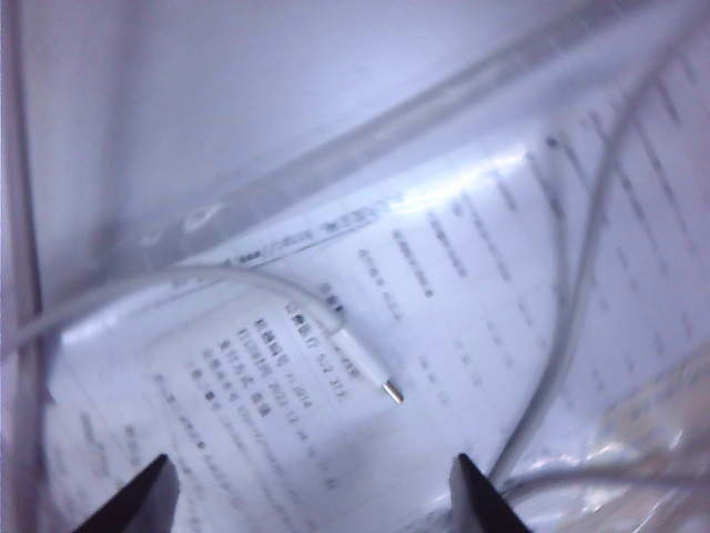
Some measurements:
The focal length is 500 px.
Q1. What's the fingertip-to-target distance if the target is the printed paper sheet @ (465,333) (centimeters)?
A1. I'd put it at 6.3 centimetres.

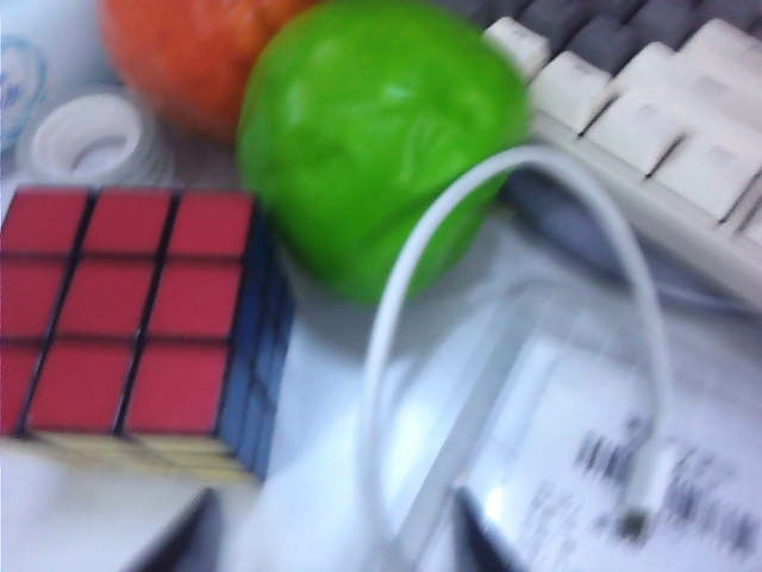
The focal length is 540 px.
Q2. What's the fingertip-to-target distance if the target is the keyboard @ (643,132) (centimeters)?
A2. I'd put it at 13.6 centimetres.

